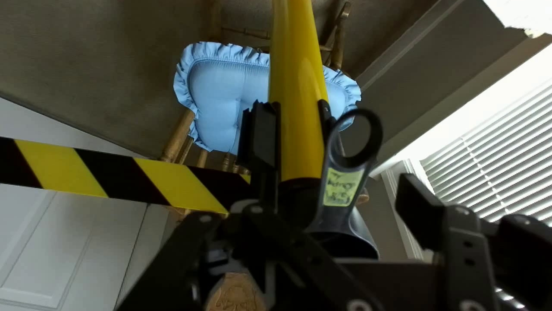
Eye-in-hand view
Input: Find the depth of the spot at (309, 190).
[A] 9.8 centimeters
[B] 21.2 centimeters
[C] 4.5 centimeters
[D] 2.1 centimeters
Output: B
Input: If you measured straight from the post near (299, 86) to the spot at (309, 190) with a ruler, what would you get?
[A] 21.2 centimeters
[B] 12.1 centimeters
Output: B
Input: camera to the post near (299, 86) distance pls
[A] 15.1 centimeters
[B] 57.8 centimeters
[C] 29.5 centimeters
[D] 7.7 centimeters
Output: C
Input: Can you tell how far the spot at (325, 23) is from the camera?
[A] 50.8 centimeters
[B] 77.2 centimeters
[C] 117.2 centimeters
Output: C
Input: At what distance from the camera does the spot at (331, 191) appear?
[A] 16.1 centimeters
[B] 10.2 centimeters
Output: A
